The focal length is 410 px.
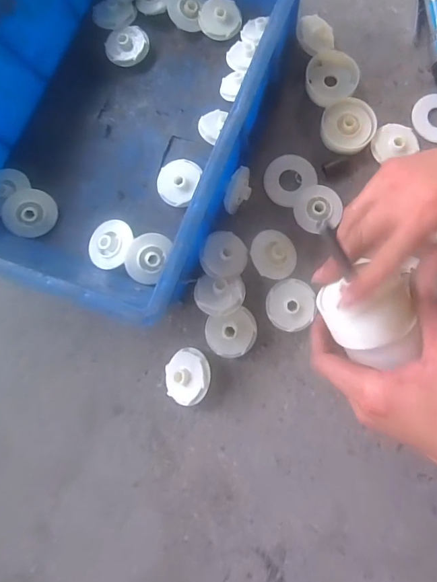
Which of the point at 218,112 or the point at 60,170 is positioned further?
the point at 60,170

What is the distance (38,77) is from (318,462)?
0.55m

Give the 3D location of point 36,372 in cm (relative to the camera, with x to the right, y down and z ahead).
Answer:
(-19.7, 7.3, 51.6)

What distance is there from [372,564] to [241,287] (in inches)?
12.01

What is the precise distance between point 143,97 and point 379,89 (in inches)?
11.74

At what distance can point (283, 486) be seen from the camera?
491 millimetres

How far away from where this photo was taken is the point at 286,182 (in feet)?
1.52

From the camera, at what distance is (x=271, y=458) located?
0.49m

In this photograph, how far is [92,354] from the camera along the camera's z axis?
0.51m

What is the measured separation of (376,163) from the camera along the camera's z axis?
1.452 feet

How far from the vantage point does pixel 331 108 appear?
1.434ft

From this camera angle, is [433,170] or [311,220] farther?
[311,220]

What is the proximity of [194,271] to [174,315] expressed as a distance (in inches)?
2.40

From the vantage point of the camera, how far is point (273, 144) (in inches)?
17.97

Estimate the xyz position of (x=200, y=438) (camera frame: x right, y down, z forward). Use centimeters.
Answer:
(-1.3, 14.2, 50.0)

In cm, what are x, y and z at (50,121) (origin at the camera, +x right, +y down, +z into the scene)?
(-20.8, -21.8, 49.3)

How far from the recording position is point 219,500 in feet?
1.64

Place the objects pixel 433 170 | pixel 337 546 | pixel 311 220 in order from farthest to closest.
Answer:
pixel 337 546, pixel 311 220, pixel 433 170

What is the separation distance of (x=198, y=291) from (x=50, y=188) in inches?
8.85

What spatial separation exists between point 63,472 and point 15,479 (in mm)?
49

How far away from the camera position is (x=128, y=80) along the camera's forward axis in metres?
0.48

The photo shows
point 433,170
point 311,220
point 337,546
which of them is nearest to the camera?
point 433,170
